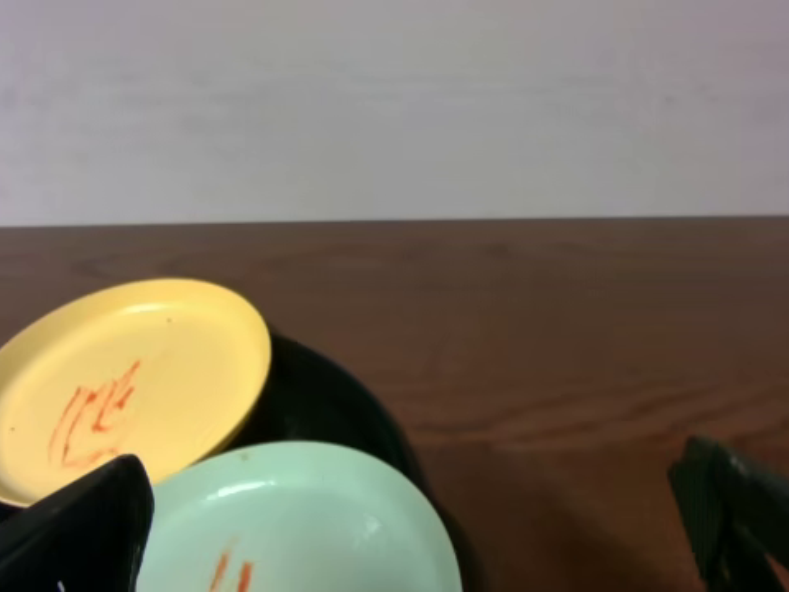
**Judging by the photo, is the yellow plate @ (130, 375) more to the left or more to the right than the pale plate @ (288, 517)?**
Left.

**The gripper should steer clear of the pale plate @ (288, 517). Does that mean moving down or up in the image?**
Up.

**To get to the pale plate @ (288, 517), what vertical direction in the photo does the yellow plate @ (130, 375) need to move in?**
Down.

